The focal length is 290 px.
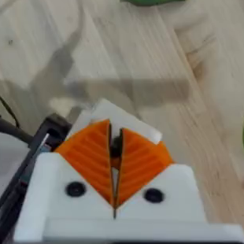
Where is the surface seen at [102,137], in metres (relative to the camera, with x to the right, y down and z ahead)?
(-0.011, 0.008, 0.155)

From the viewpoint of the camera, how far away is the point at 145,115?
0.386m

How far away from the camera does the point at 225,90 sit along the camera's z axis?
0.390 metres

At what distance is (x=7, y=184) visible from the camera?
18.0cm

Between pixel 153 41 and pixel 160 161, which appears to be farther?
pixel 153 41

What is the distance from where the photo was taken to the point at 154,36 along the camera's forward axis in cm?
37.5

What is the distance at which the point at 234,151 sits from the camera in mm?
401

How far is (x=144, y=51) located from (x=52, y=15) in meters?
0.128

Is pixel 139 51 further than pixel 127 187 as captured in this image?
Yes

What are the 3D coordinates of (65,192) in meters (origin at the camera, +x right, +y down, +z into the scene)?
(-0.023, 0.028, 0.114)

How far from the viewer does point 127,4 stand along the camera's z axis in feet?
1.209

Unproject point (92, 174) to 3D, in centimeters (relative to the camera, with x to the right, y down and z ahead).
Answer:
(-1.3, 2.3, 12.7)

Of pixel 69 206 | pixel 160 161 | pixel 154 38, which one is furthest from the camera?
pixel 154 38

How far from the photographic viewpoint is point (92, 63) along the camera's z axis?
14.72 inches

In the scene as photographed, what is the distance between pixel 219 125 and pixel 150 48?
0.454ft

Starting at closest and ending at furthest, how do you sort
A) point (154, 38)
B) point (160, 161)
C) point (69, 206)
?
point (69, 206) → point (160, 161) → point (154, 38)

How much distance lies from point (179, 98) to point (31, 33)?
212 millimetres

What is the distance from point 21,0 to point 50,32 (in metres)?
0.054

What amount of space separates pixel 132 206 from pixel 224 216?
0.343 m

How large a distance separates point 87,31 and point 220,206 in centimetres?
29.8

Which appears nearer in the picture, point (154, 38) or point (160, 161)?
point (160, 161)

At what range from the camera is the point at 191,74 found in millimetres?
384

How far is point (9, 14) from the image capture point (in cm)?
36.0
